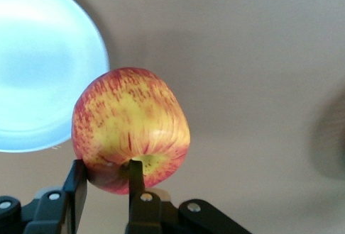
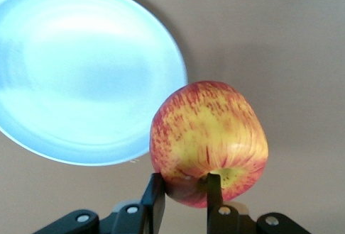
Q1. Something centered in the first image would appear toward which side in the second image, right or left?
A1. right

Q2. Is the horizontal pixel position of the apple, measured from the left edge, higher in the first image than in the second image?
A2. no

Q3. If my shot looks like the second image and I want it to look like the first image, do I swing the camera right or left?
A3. right

